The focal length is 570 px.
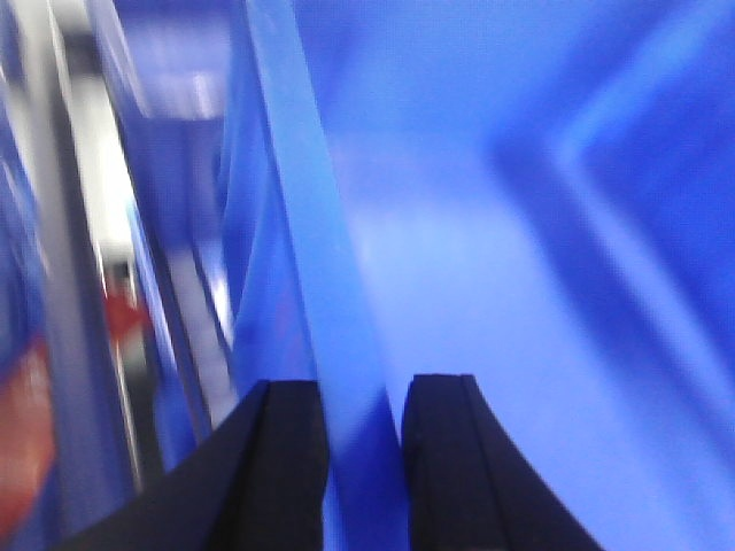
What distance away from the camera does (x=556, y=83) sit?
0.356m

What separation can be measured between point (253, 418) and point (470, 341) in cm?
24.0

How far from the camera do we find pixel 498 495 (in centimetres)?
7.5

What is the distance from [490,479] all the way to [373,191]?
0.304 metres

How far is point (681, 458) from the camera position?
0.313 m

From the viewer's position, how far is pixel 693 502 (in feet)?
1.000

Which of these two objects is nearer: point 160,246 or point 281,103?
point 281,103

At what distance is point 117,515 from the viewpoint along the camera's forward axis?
0.068 metres

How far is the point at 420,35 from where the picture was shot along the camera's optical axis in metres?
0.297

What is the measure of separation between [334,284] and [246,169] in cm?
14.8

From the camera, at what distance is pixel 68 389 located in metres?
0.376

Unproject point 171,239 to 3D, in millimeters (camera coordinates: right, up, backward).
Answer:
(-156, 8, -479)

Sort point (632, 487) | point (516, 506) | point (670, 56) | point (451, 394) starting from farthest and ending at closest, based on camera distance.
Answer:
point (670, 56) > point (632, 487) > point (451, 394) > point (516, 506)

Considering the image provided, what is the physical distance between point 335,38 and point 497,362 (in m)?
0.204

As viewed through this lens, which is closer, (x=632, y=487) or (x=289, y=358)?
(x=289, y=358)

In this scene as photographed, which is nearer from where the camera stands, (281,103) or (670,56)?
(281,103)

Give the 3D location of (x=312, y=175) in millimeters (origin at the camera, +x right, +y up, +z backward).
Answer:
(-13, 22, -168)

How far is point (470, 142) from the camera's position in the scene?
37.6 cm

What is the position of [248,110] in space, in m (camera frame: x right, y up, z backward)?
(-0.043, 0.055, -0.225)

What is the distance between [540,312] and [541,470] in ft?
0.358

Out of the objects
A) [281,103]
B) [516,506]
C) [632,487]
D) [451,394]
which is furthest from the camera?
[632,487]

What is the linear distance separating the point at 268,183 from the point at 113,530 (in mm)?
144

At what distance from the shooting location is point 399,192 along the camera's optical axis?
1.229 ft
